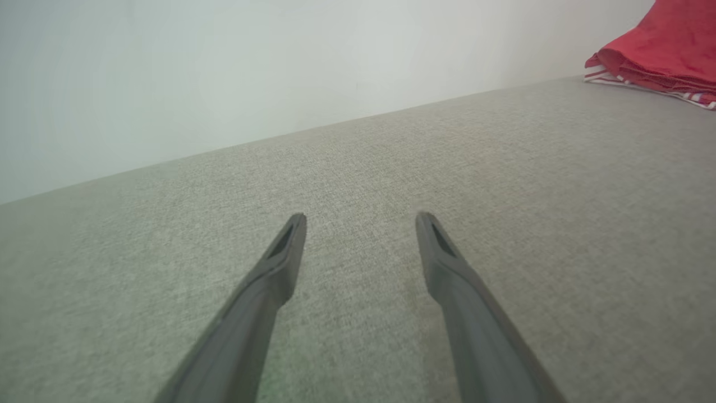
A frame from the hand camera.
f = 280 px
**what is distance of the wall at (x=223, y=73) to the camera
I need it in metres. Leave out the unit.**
0.379

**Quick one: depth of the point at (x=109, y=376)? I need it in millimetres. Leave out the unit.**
86

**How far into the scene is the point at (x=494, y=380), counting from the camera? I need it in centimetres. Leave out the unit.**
5.6

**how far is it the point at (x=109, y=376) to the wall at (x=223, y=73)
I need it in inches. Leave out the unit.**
15.4

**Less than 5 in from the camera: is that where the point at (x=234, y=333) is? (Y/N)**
Y

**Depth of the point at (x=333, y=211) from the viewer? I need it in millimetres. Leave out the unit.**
149

